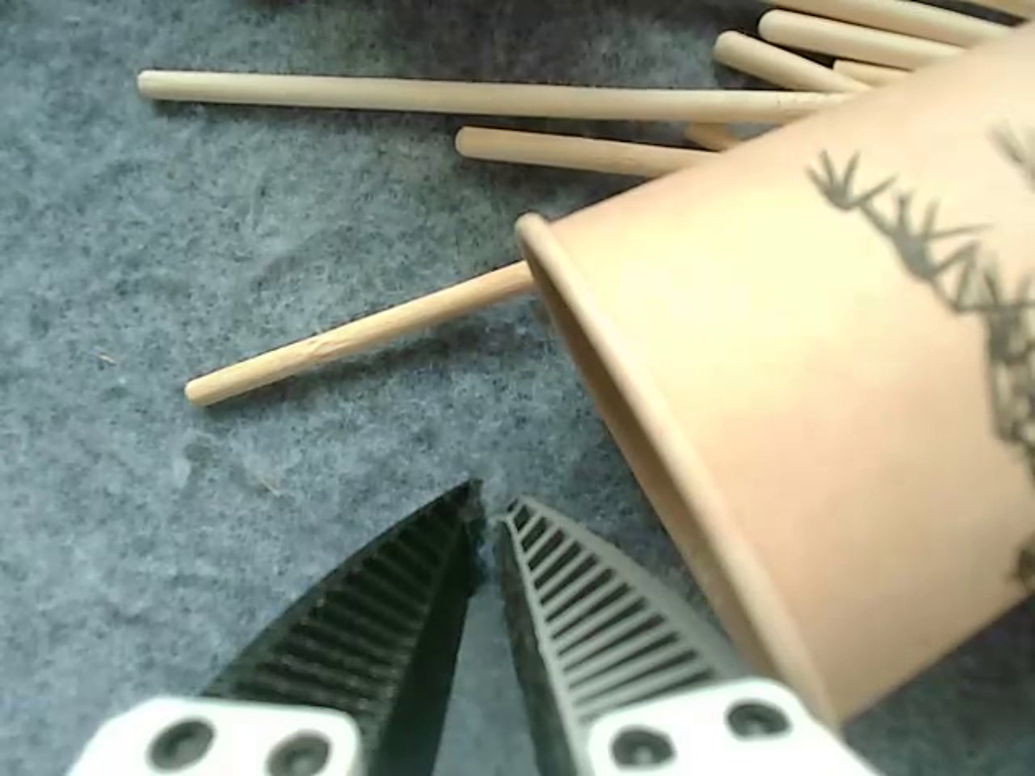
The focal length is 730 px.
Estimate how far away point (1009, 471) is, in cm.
6.5
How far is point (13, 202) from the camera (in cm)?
15.4
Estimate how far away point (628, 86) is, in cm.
14.3
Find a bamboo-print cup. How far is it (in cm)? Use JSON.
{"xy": [796, 319], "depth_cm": 6.6}
